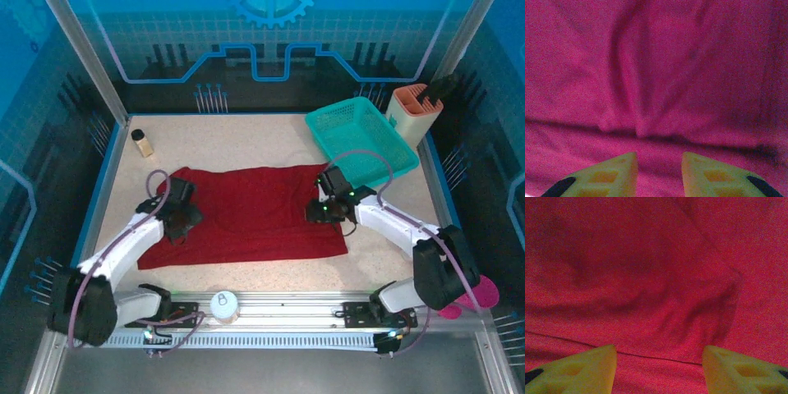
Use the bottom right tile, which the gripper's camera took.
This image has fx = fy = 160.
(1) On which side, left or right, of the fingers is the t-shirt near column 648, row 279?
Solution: left
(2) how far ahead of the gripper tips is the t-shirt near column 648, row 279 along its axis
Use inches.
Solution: 2.9 inches
